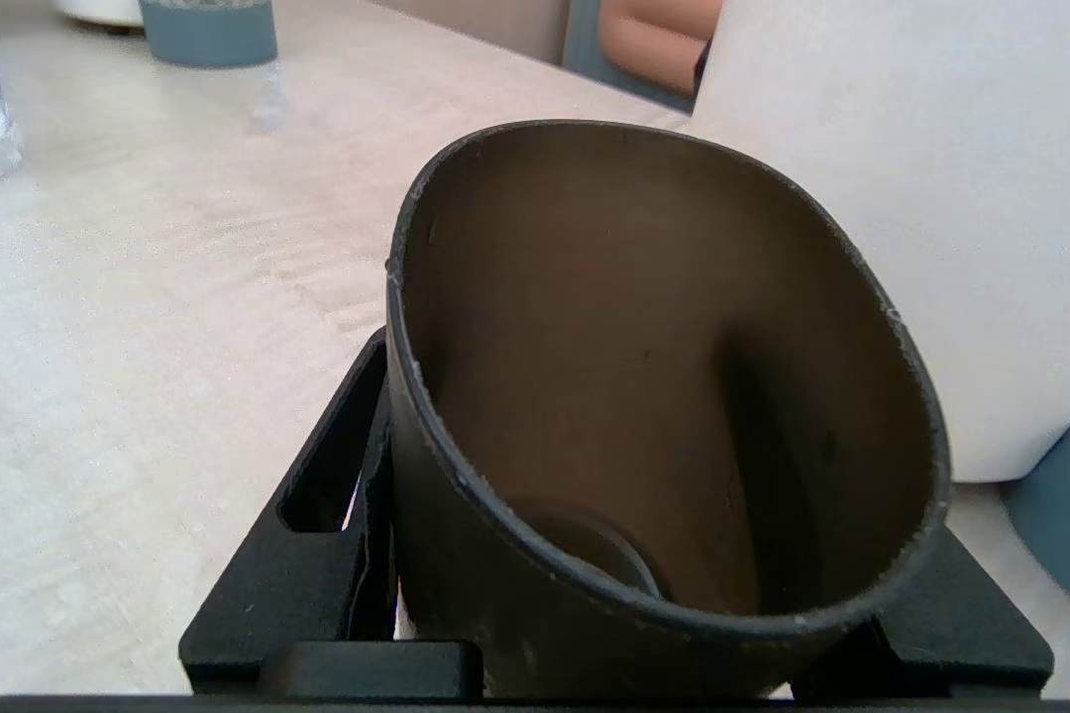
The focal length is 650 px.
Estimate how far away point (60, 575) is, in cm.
22.6
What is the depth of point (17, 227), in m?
0.419
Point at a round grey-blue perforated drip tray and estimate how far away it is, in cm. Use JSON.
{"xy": [206, 33], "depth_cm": 68.5}
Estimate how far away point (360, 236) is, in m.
0.451
